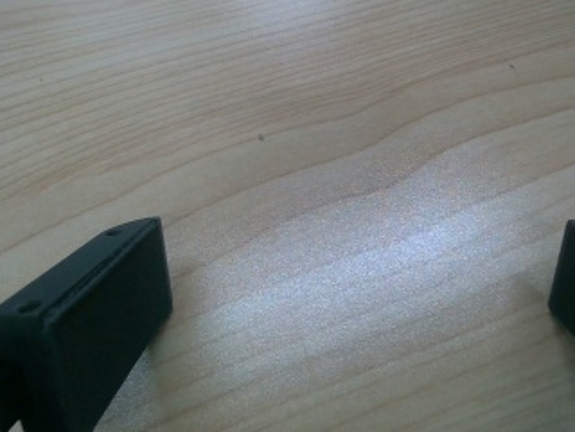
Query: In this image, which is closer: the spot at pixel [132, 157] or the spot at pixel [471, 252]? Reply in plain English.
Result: Should be the spot at pixel [471, 252].
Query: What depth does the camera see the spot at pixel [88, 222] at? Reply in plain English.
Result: It's 11.2 cm away.
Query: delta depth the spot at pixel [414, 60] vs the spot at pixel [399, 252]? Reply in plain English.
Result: Looks like 2.9 cm.
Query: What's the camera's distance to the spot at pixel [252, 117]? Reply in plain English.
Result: Its depth is about 12.4 cm.
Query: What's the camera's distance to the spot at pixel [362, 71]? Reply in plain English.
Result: Maybe 13.0 cm.
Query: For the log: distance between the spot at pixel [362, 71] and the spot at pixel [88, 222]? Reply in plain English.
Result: Around 9.6 cm.
